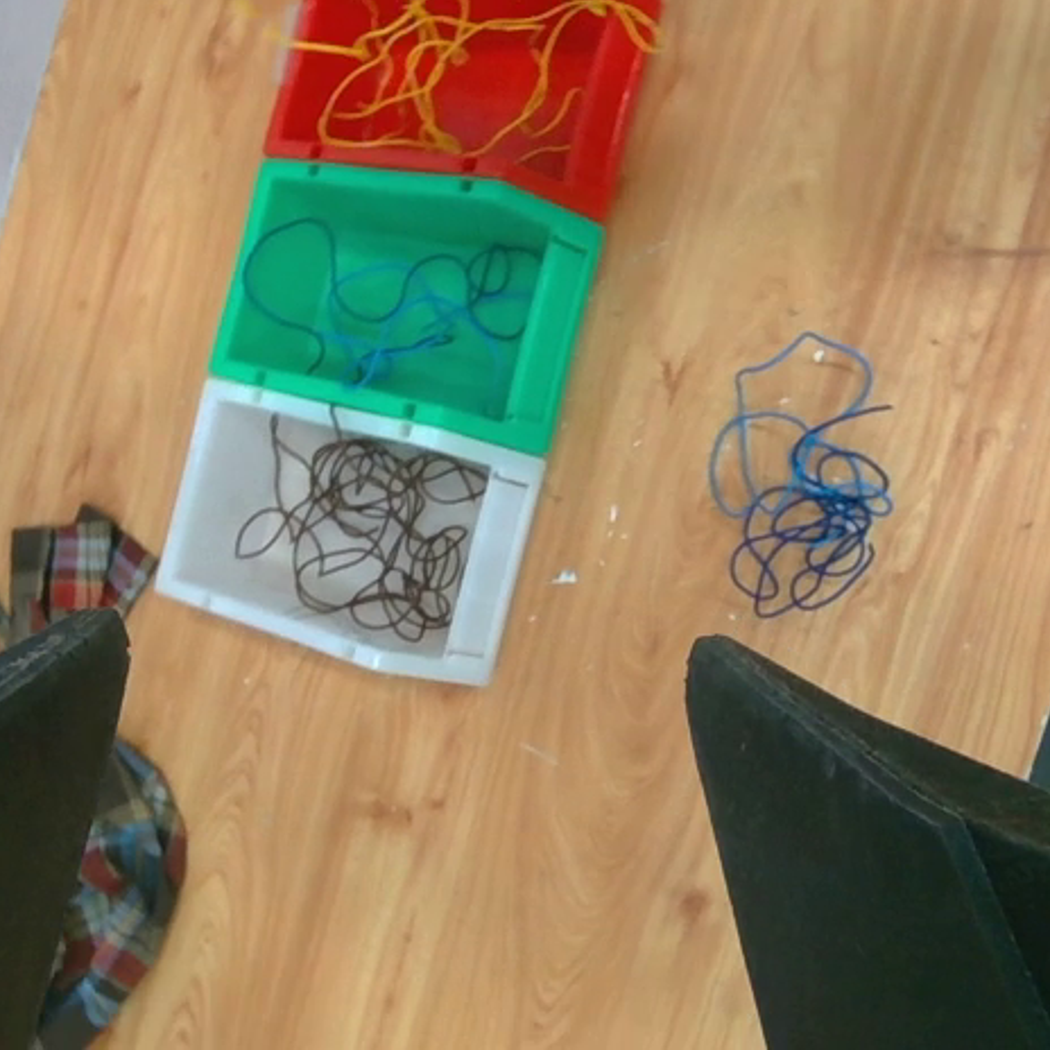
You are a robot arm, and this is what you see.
Q: How long is the green plastic bin seen at <412, 281> please in millimeters?
A: 182 millimeters
Q: Width across the green plastic bin seen at <412, 281>, please. Use millimeters.
A: 121 millimeters
Q: From where this photo was taken, how far away is the white plastic bin seen at <238, 587> in millimeters?
A: 538 millimeters
Q: depth of the green plastic bin seen at <412, 281>
Use millimeters.
A: 564 millimeters
Q: How far apart are the white plastic bin seen at <238, 587> and the green plastic bin seen at <412, 281> in real space, point to point in millimeters?
A: 200 millimeters
